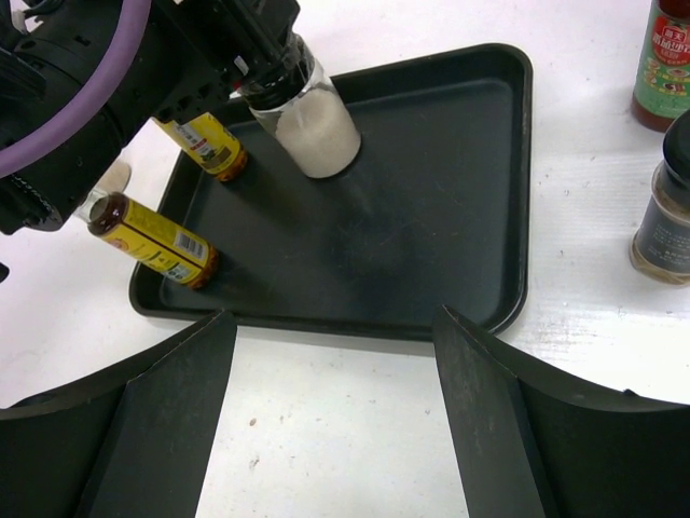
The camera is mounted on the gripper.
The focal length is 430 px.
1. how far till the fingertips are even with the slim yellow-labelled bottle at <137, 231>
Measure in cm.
14.1
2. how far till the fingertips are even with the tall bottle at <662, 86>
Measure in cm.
15.2
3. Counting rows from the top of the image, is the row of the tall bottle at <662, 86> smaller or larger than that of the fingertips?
smaller
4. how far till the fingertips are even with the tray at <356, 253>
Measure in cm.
13.7
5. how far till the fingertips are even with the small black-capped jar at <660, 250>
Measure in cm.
6.0
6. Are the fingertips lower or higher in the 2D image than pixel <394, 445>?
higher
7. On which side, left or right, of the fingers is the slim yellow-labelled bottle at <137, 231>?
left
